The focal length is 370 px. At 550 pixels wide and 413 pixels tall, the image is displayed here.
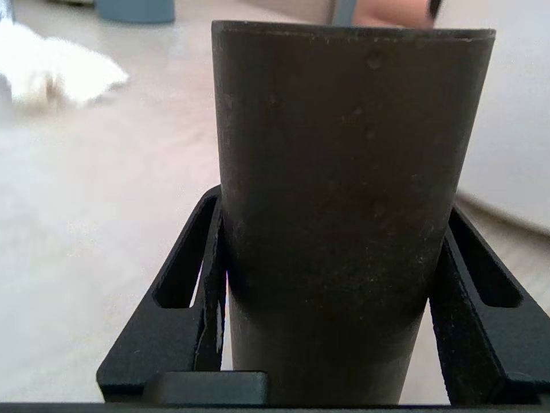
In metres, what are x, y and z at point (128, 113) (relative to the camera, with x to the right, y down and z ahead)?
(-0.147, -0.094, 0.384)

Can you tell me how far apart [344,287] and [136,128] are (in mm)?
332

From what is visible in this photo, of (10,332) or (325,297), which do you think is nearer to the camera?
(325,297)

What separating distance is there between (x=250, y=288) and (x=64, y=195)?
0.23 meters

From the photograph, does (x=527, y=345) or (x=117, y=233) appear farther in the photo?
(x=117, y=233)

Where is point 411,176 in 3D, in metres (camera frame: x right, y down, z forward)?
(0.024, -0.005, 0.064)

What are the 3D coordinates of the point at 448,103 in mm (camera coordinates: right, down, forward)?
(28, -17, 60)

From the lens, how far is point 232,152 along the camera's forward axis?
7.5 centimetres

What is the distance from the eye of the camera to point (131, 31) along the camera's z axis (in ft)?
2.04

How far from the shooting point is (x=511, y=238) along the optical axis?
0.857 ft

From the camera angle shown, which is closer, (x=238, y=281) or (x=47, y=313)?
(x=238, y=281)

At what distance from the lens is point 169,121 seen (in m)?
0.38

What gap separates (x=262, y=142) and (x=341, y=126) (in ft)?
0.05

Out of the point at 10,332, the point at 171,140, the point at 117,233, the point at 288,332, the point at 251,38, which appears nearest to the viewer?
the point at 251,38

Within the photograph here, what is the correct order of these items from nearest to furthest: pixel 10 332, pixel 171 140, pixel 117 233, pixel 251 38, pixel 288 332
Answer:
pixel 251 38, pixel 288 332, pixel 10 332, pixel 117 233, pixel 171 140

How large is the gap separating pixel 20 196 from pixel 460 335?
28.2cm

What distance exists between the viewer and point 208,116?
0.40 meters

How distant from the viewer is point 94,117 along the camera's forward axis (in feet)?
1.22

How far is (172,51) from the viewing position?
559mm

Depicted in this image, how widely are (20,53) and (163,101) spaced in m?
0.13

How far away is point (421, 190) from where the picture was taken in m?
0.07

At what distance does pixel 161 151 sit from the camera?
329 mm

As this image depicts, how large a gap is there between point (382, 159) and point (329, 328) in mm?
39
